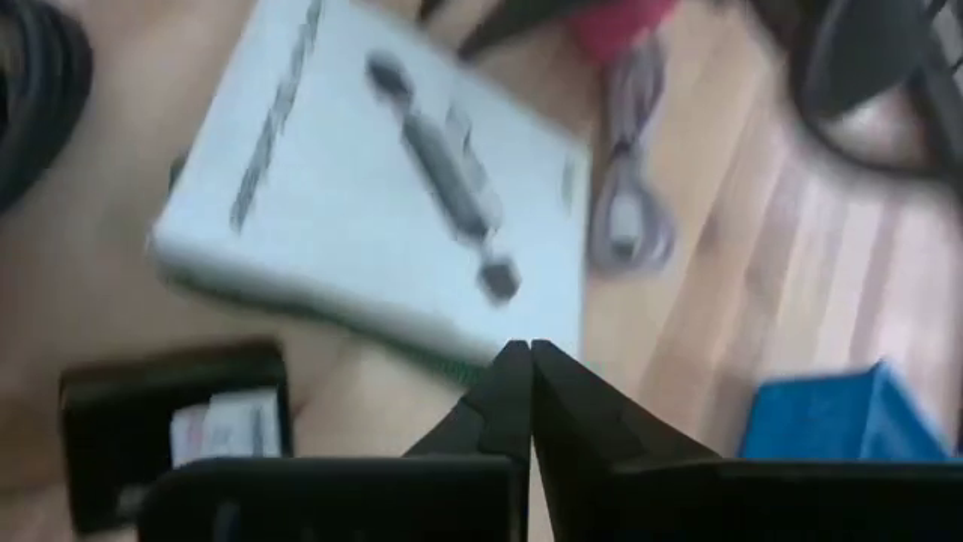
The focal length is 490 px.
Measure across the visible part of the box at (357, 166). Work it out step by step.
Actual size ≈ 11.4 cm
Edge pixels: (205, 123), (584, 232)
Apparent size = √((584 - 205)² + (232 - 123)²) = 394 px
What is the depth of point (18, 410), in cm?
10.4
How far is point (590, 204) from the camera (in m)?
0.201
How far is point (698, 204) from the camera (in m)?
0.245
